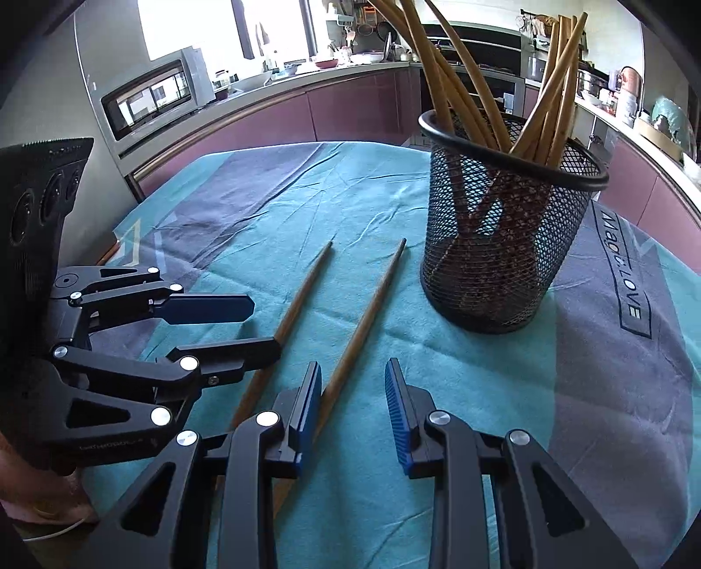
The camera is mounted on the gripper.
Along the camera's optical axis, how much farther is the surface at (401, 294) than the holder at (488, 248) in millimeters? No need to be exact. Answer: 60
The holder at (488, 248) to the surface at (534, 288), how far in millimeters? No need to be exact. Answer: 37
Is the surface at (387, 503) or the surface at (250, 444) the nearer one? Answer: surface at (250, 444)
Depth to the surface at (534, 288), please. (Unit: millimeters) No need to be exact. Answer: 109
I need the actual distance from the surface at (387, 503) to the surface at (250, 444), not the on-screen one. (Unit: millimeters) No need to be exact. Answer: 68
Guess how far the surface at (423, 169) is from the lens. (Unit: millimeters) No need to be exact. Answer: 250
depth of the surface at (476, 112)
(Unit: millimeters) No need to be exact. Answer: 101
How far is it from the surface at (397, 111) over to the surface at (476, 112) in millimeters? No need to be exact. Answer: 2071
